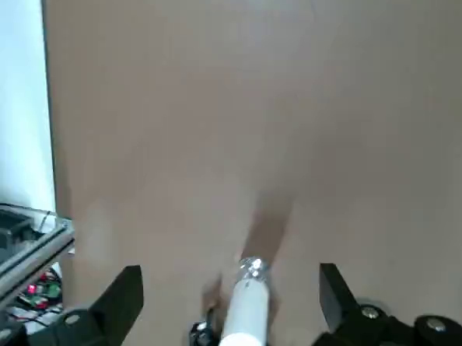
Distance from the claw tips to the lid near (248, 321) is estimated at 12.1 in.
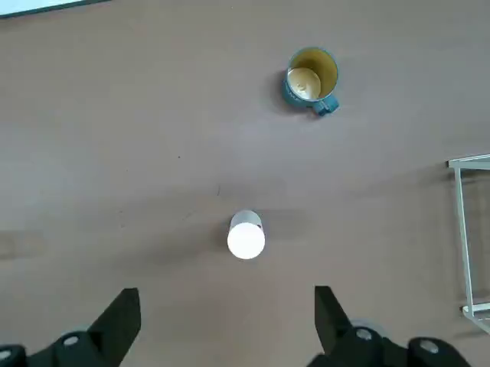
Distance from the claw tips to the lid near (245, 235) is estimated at 11.2 in.
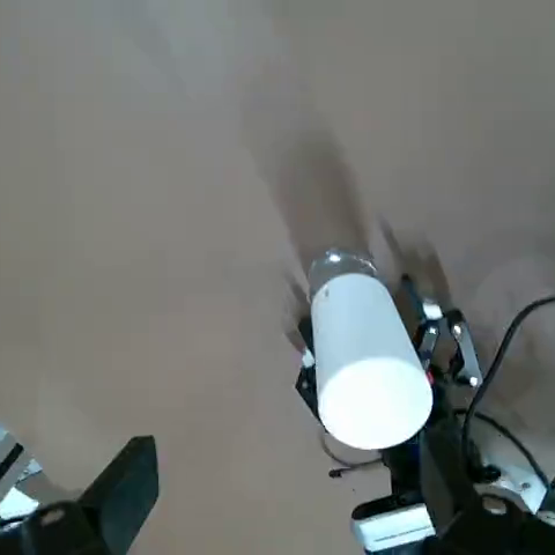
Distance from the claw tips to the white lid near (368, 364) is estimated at 3.0 in.
